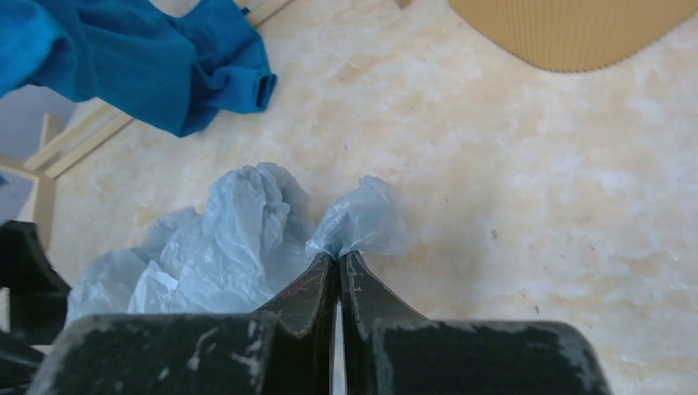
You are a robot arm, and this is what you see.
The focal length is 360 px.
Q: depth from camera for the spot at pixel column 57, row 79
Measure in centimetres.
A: Approximately 23.9 centimetres.
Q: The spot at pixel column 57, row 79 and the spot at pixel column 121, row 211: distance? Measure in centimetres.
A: Approximately 26.7 centimetres.
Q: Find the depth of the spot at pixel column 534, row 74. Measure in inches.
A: Approximately 11.3 inches.
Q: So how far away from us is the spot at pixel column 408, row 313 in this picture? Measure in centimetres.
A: Approximately 7.6 centimetres.
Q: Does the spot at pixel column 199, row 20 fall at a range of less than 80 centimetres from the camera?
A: Yep.
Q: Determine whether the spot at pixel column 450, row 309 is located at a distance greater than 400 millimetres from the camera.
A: Nope.
